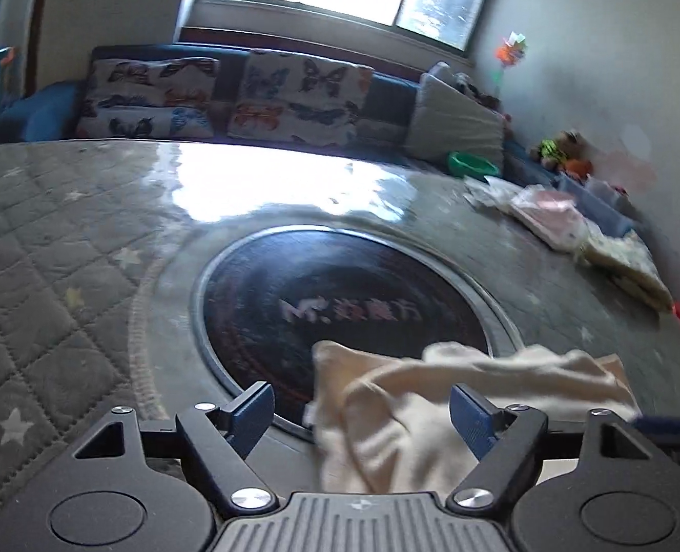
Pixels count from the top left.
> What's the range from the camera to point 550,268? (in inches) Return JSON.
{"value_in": 17.9}
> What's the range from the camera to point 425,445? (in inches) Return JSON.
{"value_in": 6.8}
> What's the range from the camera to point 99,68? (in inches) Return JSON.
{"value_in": 50.5}
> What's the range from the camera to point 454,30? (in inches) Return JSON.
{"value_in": 97.4}
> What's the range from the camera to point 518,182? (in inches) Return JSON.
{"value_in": 75.0}
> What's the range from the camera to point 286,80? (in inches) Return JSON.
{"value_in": 62.5}
